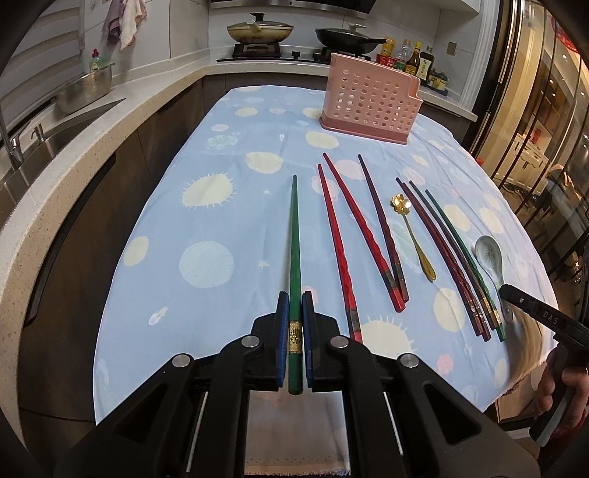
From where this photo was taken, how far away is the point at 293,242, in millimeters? 193
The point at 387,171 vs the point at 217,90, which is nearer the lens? point at 387,171
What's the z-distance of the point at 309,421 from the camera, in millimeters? 114
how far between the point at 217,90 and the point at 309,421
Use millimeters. 973
